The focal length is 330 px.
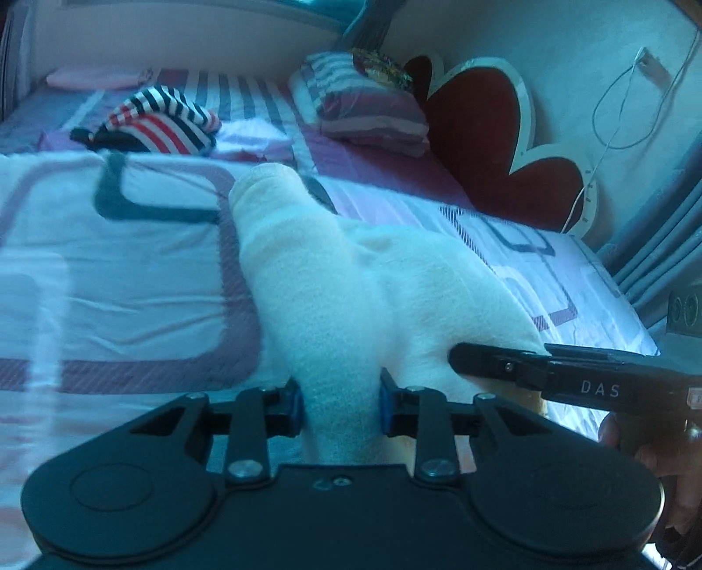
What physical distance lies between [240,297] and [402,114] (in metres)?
1.223

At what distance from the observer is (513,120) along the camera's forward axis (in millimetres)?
1058

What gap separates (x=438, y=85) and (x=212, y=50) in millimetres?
1182

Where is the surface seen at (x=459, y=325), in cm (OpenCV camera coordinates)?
(7.1, 1.6, 19.0)

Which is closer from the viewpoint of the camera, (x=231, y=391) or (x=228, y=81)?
(x=231, y=391)

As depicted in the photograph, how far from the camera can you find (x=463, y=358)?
0.578 ft

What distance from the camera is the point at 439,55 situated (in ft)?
4.613

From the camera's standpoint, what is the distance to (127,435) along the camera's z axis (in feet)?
0.208

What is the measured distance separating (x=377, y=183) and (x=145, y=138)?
0.743 metres

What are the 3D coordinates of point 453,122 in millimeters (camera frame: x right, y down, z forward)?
(526, -836, 1333)

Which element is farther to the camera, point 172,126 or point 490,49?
point 490,49

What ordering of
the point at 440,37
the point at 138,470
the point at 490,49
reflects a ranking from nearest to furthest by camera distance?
the point at 138,470, the point at 490,49, the point at 440,37

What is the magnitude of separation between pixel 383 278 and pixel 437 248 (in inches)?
2.26

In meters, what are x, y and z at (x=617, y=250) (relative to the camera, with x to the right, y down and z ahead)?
(0.874, -0.153, 0.757)

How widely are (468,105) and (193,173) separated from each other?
4.629 ft

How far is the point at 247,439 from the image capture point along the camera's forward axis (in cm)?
7.2

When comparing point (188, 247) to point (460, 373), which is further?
point (188, 247)

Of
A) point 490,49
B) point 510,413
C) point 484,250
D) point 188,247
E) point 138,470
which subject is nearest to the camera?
point 138,470

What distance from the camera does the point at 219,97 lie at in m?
1.097

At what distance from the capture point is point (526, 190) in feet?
3.473

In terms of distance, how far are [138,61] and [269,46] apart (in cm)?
69.6

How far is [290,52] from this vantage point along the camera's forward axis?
1379 mm

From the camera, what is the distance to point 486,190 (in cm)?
122.1
